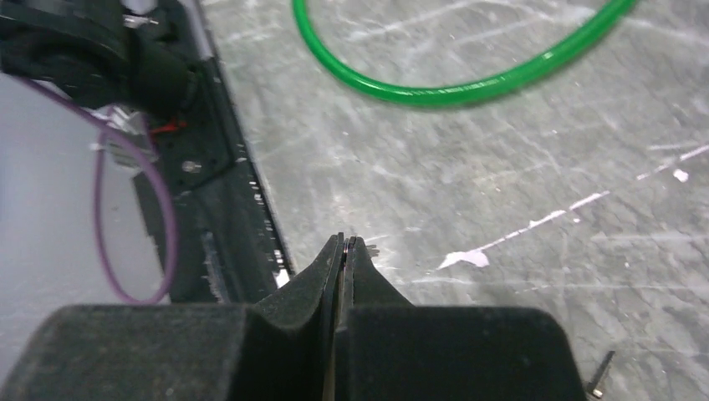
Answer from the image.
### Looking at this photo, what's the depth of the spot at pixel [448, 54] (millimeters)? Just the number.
269

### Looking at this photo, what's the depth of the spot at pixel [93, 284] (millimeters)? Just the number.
358

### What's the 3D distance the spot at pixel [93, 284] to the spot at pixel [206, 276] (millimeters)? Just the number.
145

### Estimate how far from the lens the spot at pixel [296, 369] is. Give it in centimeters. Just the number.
5.3

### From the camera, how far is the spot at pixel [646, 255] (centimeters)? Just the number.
21.1

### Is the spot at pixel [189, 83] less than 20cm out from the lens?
No.

